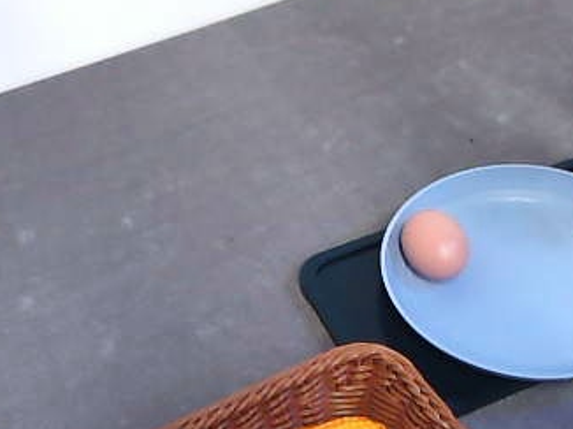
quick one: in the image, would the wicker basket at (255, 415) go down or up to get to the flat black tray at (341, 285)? up
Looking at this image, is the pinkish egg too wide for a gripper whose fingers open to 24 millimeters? yes
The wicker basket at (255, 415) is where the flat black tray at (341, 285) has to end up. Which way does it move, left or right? left
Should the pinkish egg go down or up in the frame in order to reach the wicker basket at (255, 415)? down
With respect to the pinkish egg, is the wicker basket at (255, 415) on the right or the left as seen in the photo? left
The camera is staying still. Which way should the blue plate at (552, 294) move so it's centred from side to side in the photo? left
